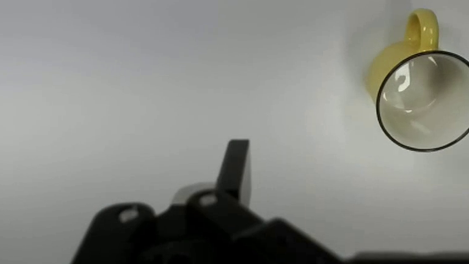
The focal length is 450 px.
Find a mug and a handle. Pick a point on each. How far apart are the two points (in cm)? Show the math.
Mug: pixel (423, 81), depth ~ 46.5 cm
Handle: pixel (423, 22), depth ~ 39.3 cm
Offset in the image plane ~ 5.3 cm
Depth offset = 46.5 - 39.3 = 7.2 cm
Straight-line distance = sqrt(offset in the image plane**2 + depth offset**2) = sqrt(5.3**2 + 7.2**2) = 8.9 cm
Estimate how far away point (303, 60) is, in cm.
46.3
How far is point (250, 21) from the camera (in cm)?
45.1
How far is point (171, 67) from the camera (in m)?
0.467
